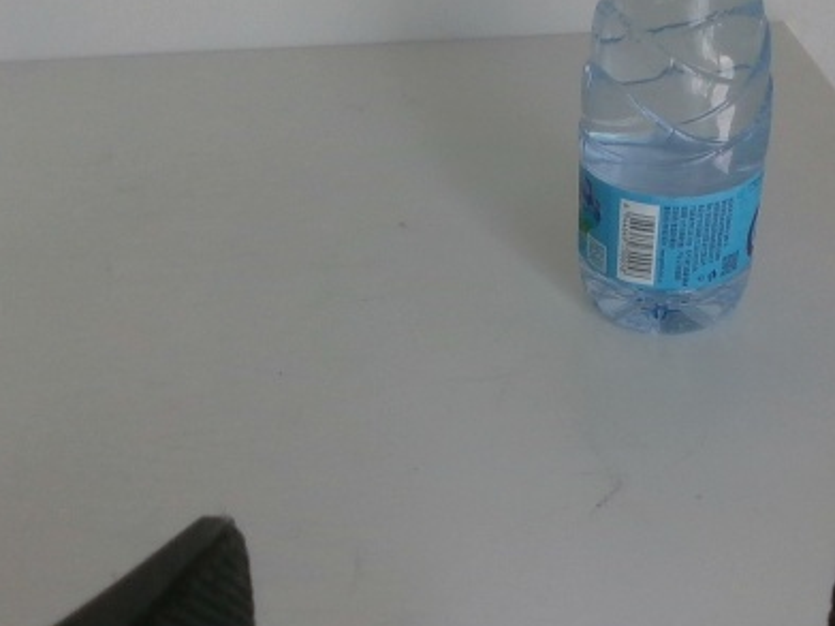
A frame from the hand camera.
The bottle at (675, 71) lies roughly 22.5cm from the fingertips.
